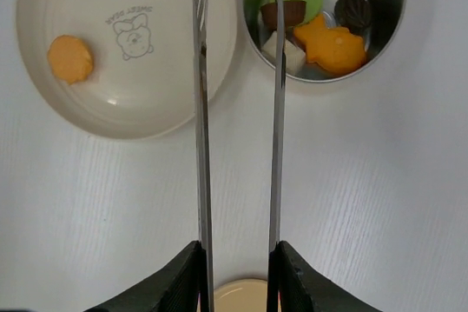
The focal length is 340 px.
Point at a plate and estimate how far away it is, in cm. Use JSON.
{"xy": [143, 106], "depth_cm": 31.7}
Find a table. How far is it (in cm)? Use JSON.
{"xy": [420, 204], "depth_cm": 31.0}
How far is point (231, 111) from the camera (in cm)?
31.4
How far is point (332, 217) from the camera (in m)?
0.319
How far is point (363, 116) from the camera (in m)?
0.305
